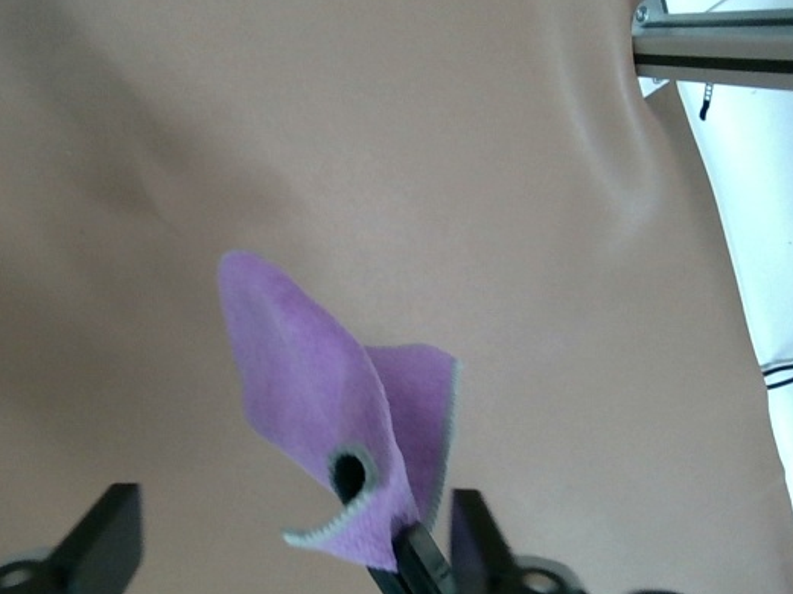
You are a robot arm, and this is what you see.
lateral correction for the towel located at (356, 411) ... 1.8 centimeters to the right
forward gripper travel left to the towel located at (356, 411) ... 3.6 centimeters
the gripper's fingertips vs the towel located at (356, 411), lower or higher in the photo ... lower
